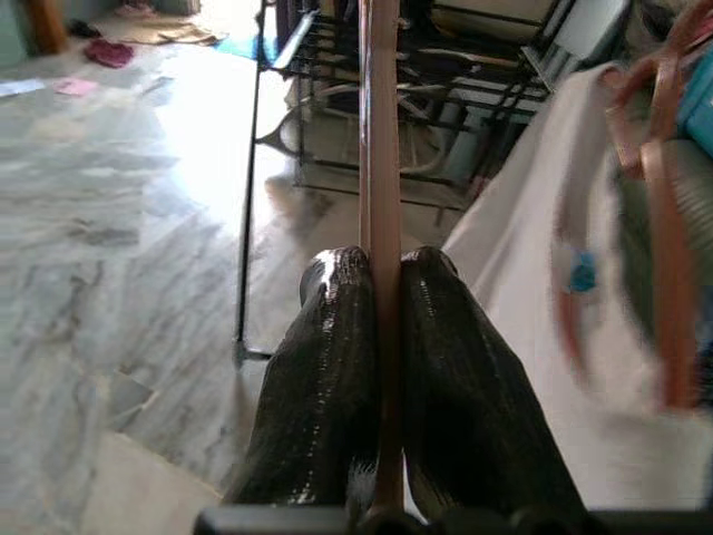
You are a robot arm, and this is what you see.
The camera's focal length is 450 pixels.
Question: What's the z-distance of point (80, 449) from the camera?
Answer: 79.3 cm

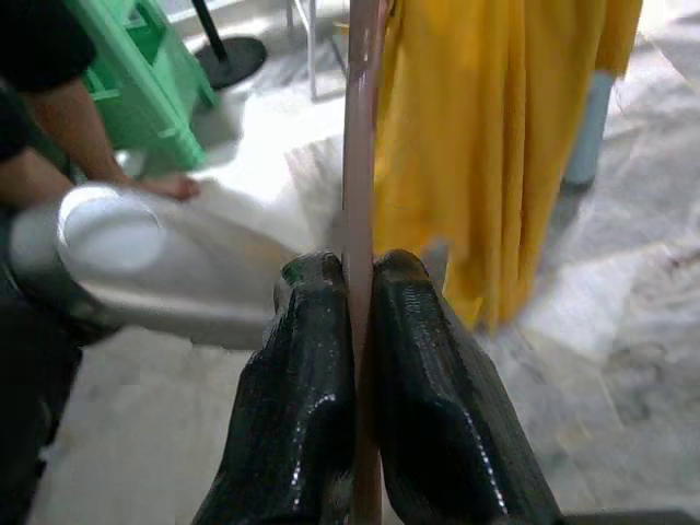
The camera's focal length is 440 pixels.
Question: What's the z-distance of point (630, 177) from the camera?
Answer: 101.0 cm

